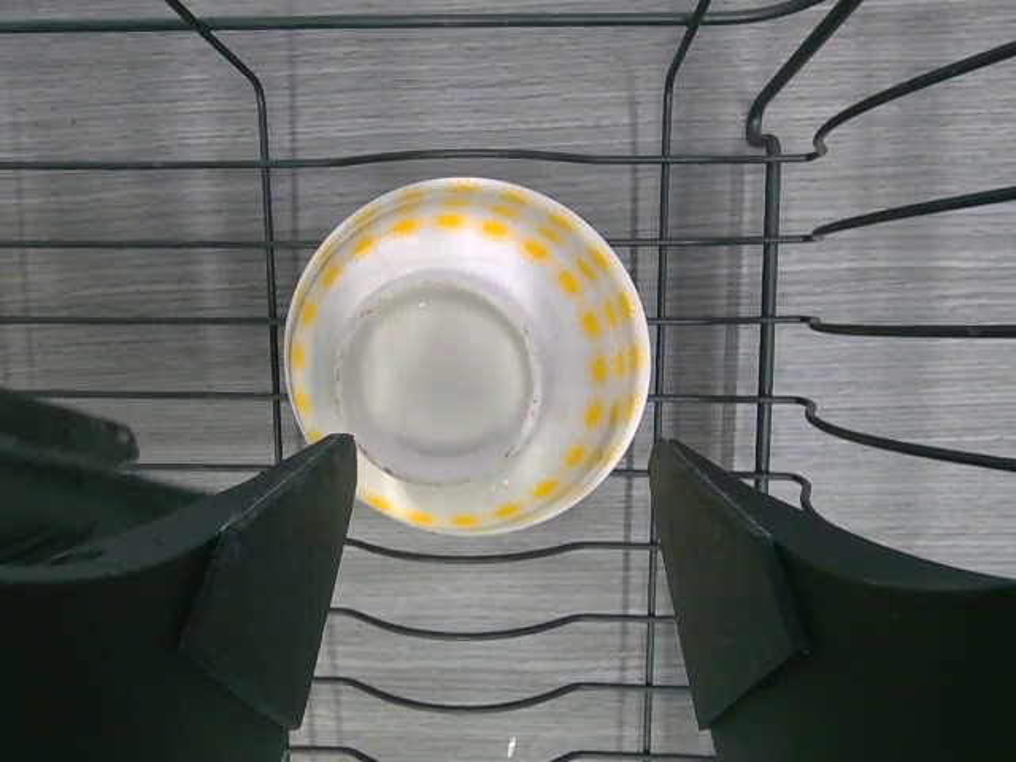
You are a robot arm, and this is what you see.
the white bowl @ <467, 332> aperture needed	10.6cm
